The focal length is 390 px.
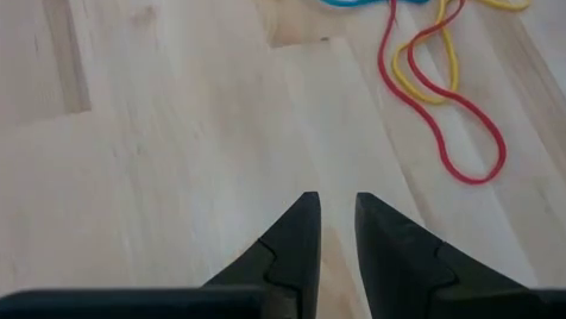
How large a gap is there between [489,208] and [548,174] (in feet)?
0.152

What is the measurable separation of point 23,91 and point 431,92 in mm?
198

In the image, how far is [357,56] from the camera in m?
0.205

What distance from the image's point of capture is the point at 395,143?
0.194 m

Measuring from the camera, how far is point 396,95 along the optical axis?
0.662 ft

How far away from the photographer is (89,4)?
0.615 ft

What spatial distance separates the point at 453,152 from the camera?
198 mm

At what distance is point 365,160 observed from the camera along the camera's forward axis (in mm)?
189

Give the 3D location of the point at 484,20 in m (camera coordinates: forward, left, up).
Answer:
(0.228, -0.126, 0.086)

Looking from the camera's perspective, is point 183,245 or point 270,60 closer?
point 183,245

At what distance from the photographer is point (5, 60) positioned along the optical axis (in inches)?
6.83

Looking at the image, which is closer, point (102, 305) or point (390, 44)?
point (102, 305)

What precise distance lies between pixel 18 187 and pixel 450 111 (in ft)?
0.677

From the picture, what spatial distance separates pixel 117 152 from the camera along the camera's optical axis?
0.170 m

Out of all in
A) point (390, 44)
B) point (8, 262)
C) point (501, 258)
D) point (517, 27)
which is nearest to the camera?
point (8, 262)

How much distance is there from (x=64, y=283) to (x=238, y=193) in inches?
2.94

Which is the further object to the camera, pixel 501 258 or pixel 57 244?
pixel 501 258

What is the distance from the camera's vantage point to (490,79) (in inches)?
8.50

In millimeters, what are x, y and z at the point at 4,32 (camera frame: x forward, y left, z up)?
(177, 126, 57)

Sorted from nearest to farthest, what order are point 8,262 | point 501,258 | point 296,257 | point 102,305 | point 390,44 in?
1. point 102,305
2. point 296,257
3. point 8,262
4. point 501,258
5. point 390,44

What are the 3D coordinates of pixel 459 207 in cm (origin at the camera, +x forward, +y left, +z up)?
(19.0, -8.9, -2.4)

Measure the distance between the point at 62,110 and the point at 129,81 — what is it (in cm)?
3.0

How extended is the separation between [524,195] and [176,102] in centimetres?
18.5
